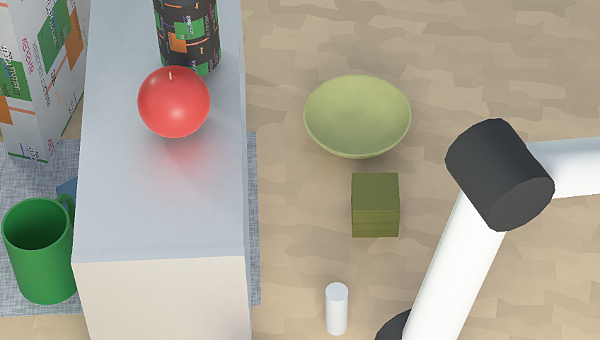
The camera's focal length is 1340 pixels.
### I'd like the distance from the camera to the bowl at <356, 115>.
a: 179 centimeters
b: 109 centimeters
a

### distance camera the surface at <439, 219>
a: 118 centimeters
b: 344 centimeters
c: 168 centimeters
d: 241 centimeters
c

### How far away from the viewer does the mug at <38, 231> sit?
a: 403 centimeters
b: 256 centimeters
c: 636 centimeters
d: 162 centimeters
d

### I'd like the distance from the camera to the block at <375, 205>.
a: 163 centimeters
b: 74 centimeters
a

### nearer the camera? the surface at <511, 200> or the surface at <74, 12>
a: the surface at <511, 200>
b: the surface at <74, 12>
a

